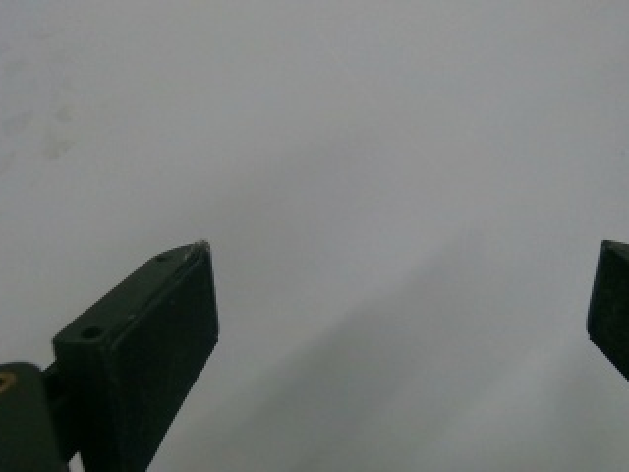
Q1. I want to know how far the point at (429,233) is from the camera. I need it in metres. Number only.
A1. 0.163

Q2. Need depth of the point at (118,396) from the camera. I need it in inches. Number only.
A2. 2.6

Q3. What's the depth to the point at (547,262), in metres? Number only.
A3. 0.151

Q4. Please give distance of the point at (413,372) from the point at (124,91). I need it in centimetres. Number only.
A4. 19.1

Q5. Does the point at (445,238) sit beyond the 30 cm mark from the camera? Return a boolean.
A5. False

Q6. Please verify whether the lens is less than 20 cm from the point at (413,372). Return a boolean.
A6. True

